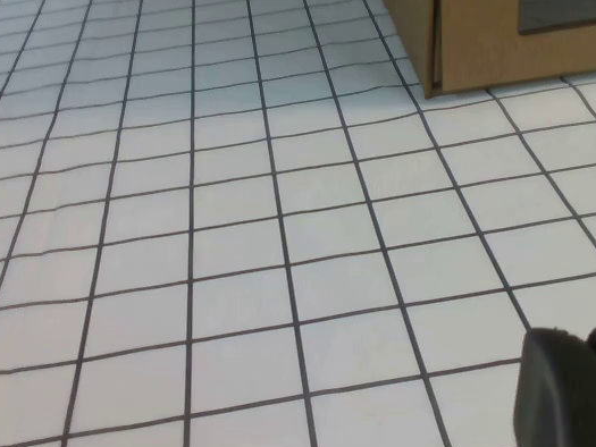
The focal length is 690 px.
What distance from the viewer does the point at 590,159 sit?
0.356 meters

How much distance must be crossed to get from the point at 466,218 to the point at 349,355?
0.100m

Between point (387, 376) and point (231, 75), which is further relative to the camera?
point (231, 75)

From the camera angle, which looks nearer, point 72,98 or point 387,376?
point 387,376

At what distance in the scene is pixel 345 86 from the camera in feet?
1.472

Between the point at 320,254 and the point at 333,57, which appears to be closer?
the point at 320,254

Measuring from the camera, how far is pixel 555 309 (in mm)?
283

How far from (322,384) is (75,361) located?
4.22 inches

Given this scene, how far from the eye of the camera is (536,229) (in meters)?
0.321

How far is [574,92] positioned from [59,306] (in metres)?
0.307

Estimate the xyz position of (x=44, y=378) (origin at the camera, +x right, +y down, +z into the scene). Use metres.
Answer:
(-0.105, 0.064, 0.291)

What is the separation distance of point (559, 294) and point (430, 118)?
152mm

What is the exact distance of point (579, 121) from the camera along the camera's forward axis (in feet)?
1.256

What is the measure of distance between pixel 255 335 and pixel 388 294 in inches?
2.38

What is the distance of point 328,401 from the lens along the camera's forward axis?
0.863 feet

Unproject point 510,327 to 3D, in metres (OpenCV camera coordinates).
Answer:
(0.086, 0.042, 0.278)

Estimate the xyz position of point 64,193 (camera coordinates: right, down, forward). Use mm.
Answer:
(-131, -17, 395)

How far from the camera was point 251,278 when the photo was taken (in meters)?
0.321

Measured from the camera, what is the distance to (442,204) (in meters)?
0.344

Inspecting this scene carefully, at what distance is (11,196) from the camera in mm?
399

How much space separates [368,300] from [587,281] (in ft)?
0.306
